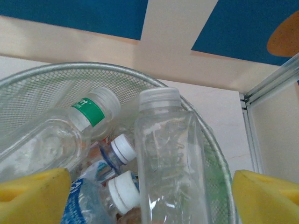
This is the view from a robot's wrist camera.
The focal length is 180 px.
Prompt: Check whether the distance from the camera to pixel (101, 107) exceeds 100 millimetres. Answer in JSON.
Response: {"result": true}

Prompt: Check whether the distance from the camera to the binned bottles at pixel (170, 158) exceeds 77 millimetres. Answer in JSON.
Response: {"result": true}

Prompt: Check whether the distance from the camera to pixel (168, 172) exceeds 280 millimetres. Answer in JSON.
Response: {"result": false}

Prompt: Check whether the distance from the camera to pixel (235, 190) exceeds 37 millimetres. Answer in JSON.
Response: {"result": true}

